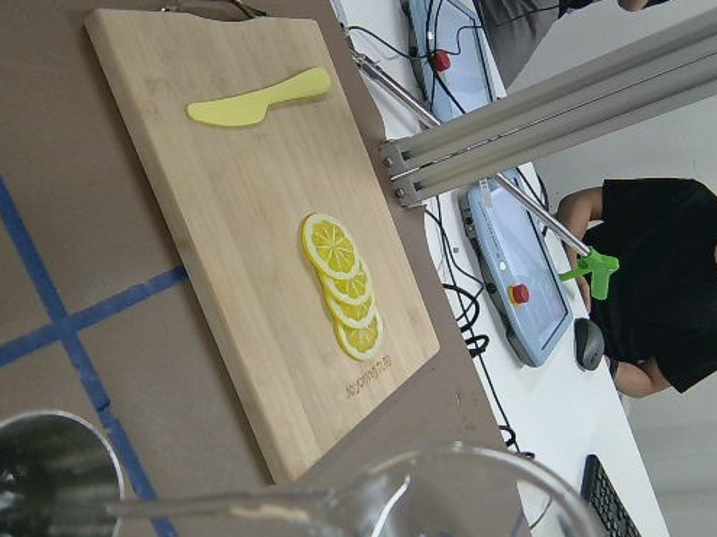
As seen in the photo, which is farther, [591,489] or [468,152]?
[591,489]

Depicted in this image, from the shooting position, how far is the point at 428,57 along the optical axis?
3.221ft

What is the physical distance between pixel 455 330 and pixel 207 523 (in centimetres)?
35.8

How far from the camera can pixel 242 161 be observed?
1.607ft

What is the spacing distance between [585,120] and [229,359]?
1.135 feet

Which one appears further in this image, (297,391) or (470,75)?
(470,75)

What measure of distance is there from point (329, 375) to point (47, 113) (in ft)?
0.841

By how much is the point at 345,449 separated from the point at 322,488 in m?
0.043

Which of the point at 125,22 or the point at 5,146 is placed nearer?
the point at 5,146

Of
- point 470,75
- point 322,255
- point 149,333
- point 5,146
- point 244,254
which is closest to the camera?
point 5,146

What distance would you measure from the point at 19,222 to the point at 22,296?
0.134ft

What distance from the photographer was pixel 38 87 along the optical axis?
398mm

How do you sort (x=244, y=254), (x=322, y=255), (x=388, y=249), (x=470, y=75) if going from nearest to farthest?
(x=244, y=254), (x=322, y=255), (x=388, y=249), (x=470, y=75)

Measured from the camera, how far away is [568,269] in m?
1.315

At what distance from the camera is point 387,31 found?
3.183ft

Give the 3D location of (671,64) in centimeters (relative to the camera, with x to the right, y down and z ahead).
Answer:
(24.2, -15.8, 50.7)

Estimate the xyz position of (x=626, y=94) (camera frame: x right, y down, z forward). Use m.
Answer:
(0.215, -0.140, 0.529)

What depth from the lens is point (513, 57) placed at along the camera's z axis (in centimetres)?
142.3

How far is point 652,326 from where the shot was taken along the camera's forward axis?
1.620 meters

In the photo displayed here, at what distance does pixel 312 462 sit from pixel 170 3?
34.8 centimetres

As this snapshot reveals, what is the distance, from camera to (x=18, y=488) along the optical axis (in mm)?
199

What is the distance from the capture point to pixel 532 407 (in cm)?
103.8

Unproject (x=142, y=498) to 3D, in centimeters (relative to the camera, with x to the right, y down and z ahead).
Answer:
(-12.2, 13.0, 38.4)
